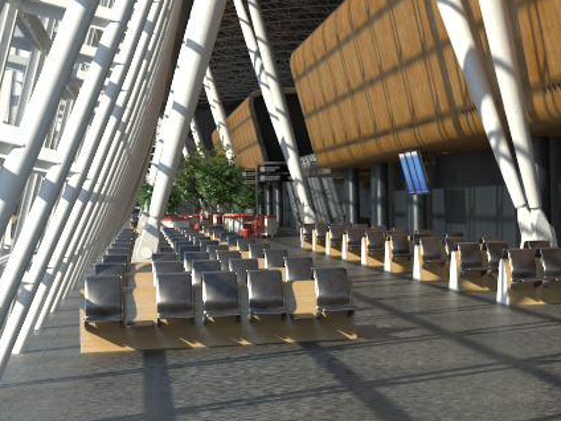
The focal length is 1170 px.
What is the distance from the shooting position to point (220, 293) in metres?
14.2

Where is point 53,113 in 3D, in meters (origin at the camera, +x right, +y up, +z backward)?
(-1.15, 0.50, -6.19)

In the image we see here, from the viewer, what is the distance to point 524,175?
22.5m

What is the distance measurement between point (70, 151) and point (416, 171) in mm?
25709

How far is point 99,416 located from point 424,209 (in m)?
28.9

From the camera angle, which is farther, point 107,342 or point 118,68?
point 107,342

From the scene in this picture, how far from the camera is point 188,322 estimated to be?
14.2m

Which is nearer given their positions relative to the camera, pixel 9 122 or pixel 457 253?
pixel 9 122

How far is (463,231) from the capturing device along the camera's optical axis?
34.4 m

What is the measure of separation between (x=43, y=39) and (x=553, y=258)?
9.95 metres

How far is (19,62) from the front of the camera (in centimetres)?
1021

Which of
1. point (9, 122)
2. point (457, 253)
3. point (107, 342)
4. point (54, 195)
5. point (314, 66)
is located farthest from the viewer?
point (314, 66)

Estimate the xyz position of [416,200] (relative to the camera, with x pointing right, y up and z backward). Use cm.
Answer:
(442, 32, -3787)

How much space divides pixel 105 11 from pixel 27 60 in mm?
2036

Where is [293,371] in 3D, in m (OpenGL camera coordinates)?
(0.13, -1.62, -11.80)

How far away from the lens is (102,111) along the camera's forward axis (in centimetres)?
1152

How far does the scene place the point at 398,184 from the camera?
43.2 metres

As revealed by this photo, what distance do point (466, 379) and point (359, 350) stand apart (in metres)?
2.55

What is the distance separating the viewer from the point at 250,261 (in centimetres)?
1738

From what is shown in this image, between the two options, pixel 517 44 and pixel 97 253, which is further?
pixel 97 253

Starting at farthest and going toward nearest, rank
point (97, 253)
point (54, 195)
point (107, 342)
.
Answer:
point (97, 253)
point (107, 342)
point (54, 195)

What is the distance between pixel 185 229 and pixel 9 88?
92.9ft

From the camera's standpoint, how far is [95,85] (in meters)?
8.84
